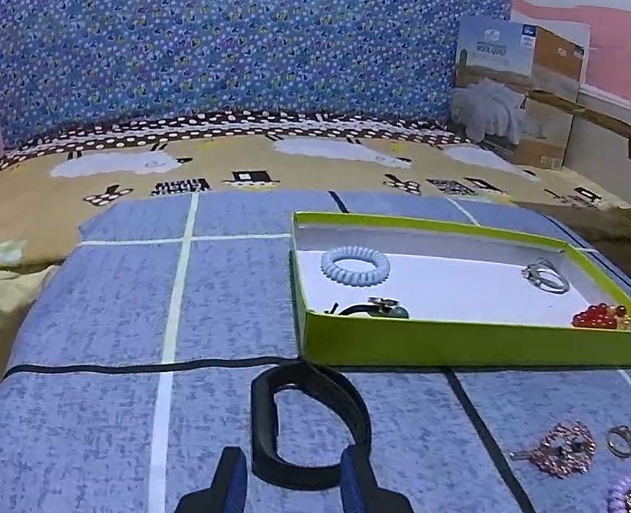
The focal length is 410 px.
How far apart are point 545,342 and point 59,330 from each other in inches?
12.01

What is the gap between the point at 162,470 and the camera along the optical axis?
0.146 m

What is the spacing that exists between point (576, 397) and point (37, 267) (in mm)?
568

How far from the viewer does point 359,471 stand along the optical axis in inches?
3.78

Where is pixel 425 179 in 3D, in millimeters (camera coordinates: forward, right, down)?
(884, 239, -176)

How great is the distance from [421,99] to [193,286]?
59.43 inches

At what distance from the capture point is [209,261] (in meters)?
0.320

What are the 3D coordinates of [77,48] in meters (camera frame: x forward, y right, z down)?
(1.089, -0.749, -0.747)

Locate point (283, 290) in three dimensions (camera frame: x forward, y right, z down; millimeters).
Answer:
(288, -22, 24)

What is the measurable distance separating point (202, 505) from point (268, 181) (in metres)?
0.711

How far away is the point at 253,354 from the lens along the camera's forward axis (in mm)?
223

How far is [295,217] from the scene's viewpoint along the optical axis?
33.4cm

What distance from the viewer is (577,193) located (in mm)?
1079

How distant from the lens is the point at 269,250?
344 mm

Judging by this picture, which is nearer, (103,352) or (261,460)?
(261,460)

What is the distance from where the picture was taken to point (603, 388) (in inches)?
8.73

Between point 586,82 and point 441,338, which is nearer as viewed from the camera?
point 441,338

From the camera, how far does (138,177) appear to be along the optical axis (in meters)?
0.754

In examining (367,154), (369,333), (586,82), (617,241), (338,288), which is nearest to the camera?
(369,333)

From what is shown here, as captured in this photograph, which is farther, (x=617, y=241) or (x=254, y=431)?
(x=617, y=241)

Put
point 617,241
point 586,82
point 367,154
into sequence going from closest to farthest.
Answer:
point 617,241
point 367,154
point 586,82

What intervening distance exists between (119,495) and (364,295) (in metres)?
0.204

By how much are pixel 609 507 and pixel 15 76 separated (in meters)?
1.649
